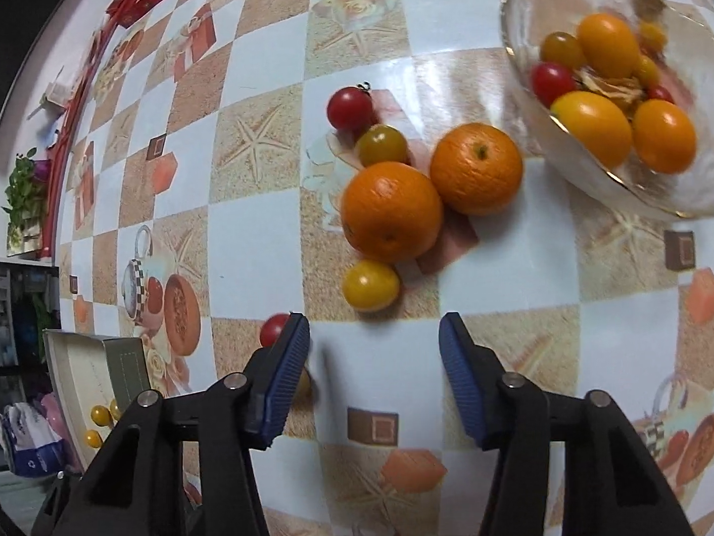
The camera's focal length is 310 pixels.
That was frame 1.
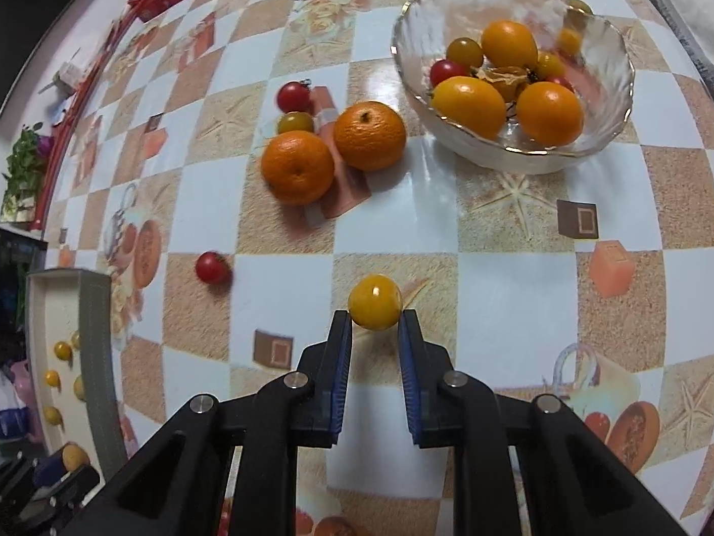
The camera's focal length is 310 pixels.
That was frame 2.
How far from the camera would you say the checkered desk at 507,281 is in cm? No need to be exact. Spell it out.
fourteen centimetres
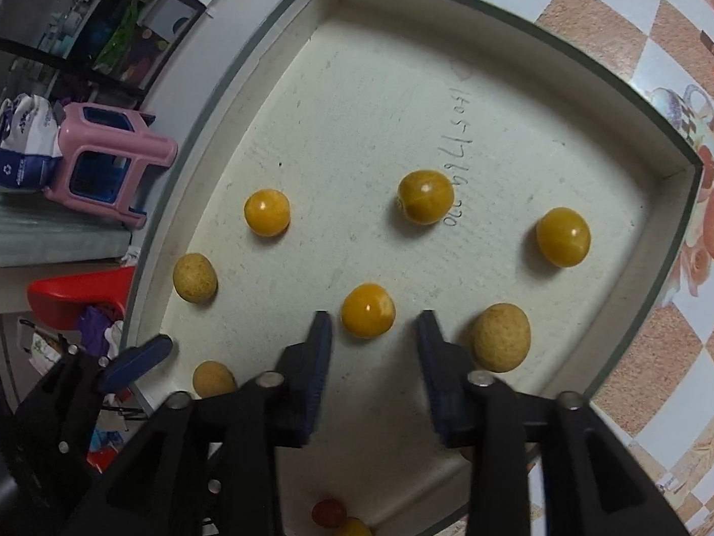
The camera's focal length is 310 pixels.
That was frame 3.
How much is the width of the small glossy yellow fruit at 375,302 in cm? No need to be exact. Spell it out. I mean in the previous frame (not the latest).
two centimetres
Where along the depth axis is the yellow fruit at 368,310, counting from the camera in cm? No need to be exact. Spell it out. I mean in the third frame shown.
twelve centimetres
